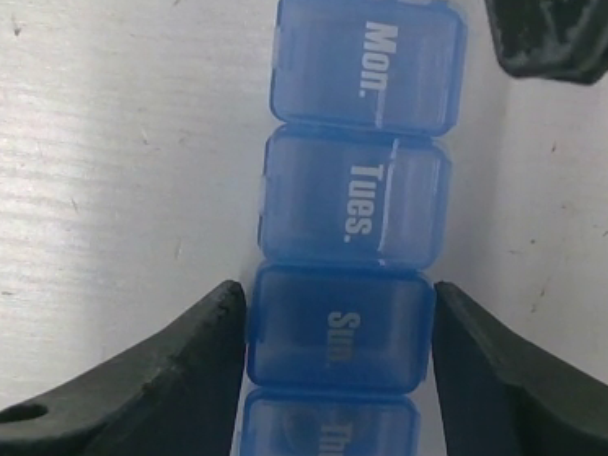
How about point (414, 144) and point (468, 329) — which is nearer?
point (468, 329)

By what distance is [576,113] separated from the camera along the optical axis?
0.512ft

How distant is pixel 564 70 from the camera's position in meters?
0.064

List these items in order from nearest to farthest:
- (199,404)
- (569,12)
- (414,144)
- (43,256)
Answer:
(569,12) < (199,404) < (414,144) < (43,256)

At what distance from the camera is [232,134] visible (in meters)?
0.152

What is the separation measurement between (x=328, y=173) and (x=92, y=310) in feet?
0.224

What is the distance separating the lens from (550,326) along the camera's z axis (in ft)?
0.535

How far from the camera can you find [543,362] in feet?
0.313

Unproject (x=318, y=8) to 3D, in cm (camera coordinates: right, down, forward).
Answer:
(0.3, -4.4, 12.6)

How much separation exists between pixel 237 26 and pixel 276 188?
0.144 ft

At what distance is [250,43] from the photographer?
14.9cm

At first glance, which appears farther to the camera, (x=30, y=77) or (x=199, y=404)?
(x=30, y=77)

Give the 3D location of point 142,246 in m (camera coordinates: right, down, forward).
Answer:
(-0.038, 0.004, 0.154)

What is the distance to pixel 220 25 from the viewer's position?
0.148 meters

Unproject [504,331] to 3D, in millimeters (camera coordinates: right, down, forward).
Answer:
(35, 18, 110)

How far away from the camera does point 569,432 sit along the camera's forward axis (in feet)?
0.210

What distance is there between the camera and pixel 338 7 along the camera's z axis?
0.414ft

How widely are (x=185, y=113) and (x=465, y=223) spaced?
74 mm

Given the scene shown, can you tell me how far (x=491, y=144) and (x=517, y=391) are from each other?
0.086m

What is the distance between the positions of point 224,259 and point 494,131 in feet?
0.243

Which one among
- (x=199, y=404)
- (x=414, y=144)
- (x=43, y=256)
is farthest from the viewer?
(x=43, y=256)

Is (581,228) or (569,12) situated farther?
(581,228)
